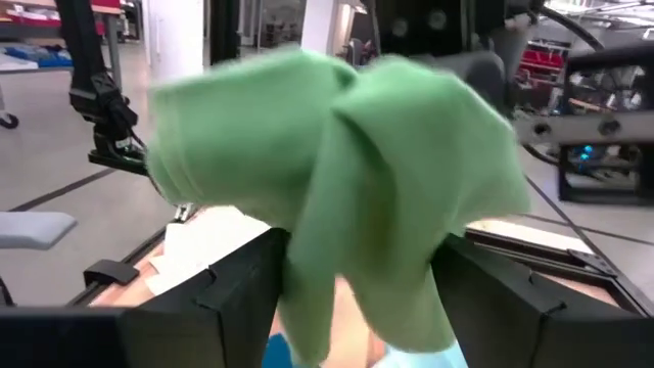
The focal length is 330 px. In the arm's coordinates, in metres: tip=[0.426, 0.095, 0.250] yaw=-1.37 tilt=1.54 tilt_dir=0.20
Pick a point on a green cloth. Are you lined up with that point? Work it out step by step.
Green cloth: pixel (364, 157)
Spot straight below the gripper: (359, 242)
Offset right in the picture ≈ -0.006 m
Offset up in the picture ≈ -0.012 m, ignoring height (the point only appears above the landing spot because of the viewpoint)
Picture right, in the arm's axes = (cos(yaw), sin(yaw)) = (cos(-1.37), sin(-1.37)) = (0.199, -0.980)
Picture up, in the arm's axes = (-sin(yaw), cos(yaw)) = (0.980, 0.199)
Move = offset right × picture right + offset up × picture up = -0.006 × (0.199, -0.980) + (-0.012) × (0.980, 0.199) = (-0.013, 0.003) m
Target = tip + move = (0.426, 0.095) + (-0.013, 0.003) = (0.413, 0.098) m
Distance to move = √((-0.013)² + 0.003²) = 0.013 m
Lined up (within 0.02 m)? 0.013 < 0.02, so yes
